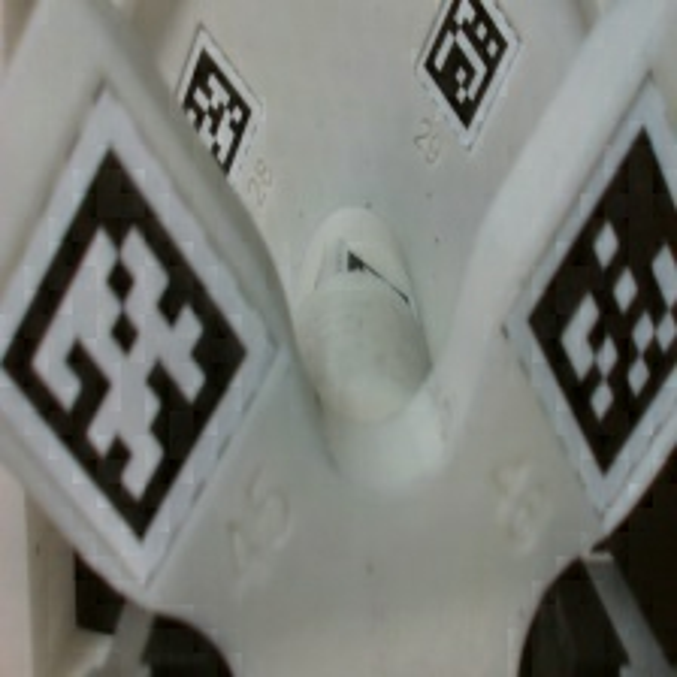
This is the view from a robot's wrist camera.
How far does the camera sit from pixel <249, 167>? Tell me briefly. Close to 15.0 cm.
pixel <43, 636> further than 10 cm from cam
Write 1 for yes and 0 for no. 1
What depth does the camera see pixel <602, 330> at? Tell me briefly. It's about 5.8 cm away.
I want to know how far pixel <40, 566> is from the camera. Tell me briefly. 18.5 cm, roughly.
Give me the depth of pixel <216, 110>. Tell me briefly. Around 14.7 cm.
